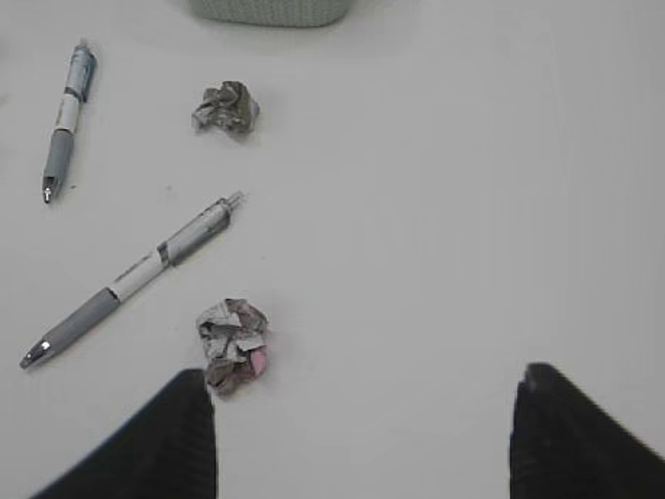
Query: need distance pixel 536,39 to pixel 636,428
A. 0.176 m
B. 0.301 m
Result: B. 0.301 m
Query: What's the camera's distance to pixel 528,343?
A. 0.375 m
B. 0.543 m
Result: A. 0.375 m
Query: Which of the two, pixel 161,171 or pixel 536,39, is further from the camera?
A. pixel 161,171
B. pixel 536,39
Result: B. pixel 536,39
Query: Would you say pixel 391,462 or pixel 519,93 is farther from the camera?
A. pixel 391,462
B. pixel 519,93
Result: B. pixel 519,93
Query: Would you say pixel 586,141 or pixel 636,428 is farther from the camera?
A. pixel 636,428
B. pixel 586,141
Result: B. pixel 586,141
